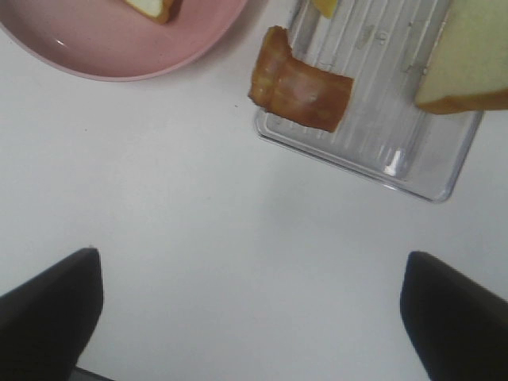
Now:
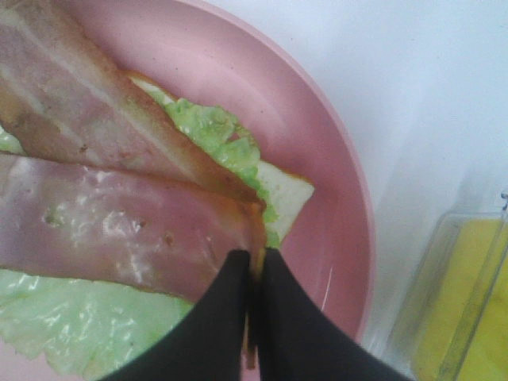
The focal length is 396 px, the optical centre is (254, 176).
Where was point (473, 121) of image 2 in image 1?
out of view
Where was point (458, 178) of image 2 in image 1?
out of view
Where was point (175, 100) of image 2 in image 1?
out of view
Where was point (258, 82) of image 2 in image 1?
out of view
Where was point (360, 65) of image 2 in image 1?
out of view
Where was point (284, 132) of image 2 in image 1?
out of view
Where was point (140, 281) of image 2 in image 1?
out of view
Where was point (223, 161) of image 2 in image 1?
out of view
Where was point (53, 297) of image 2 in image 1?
out of view
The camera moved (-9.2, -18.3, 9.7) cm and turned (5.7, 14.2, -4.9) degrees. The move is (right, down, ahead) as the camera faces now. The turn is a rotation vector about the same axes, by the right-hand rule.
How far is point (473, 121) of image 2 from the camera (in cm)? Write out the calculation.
In image 1: out of view, so can't triangulate
Depth: about 21.7 cm
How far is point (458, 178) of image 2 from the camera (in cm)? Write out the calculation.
In image 1: out of view, so can't triangulate
Depth: about 21.5 cm
